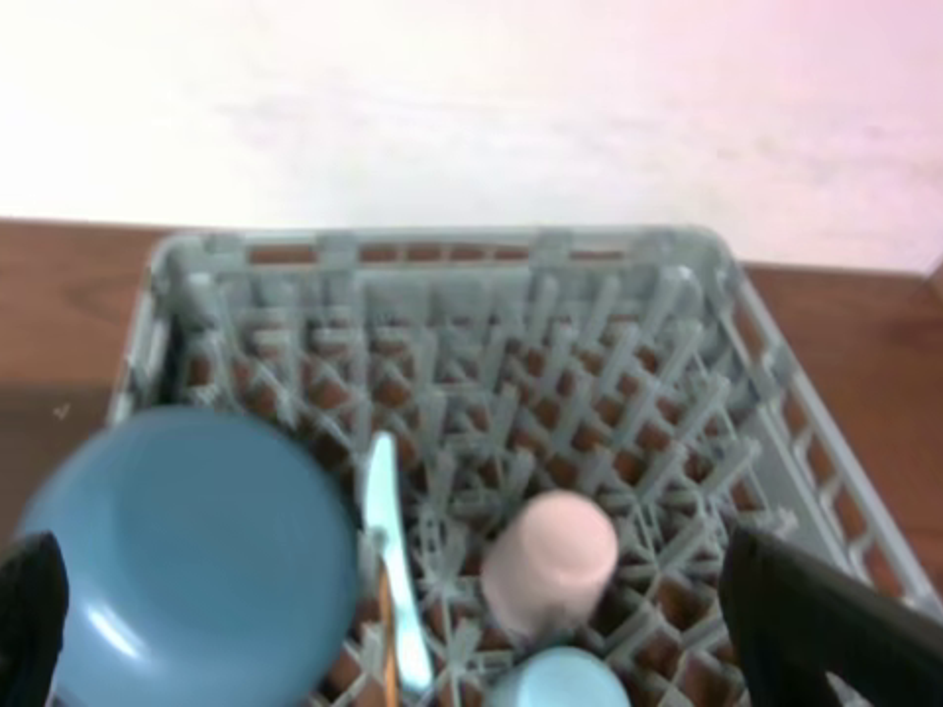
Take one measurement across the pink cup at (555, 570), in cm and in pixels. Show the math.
Actual span ≈ 6.5 cm
Edge pixels: (501, 534), (597, 598)
Apparent span = √((597 − 501)² + (598 − 534)²) = 115 px
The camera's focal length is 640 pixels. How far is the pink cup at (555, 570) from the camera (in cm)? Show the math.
Distance from the camera = focal length × actual span ÷ apparent span = 640 × 6.5 ÷ 115 = 36.2 cm
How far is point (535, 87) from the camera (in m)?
0.548
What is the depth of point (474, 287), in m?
0.582
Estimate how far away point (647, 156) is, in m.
0.596
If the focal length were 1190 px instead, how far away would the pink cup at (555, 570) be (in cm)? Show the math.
Distance from the camera = focal length × actual span ÷ apparent span = 1190 × 6.5 ÷ 115 = 67.3 cm
